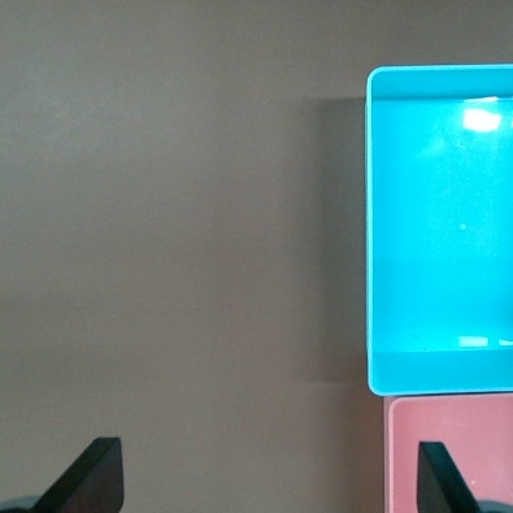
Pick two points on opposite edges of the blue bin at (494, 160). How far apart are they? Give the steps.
True size ~ 32.1 cm
Edges: (496, 65), (496, 390)
Size in the image = 390 - 65 = 325 px
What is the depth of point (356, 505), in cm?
63.9
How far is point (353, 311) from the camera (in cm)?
59.6
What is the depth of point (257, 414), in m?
0.618
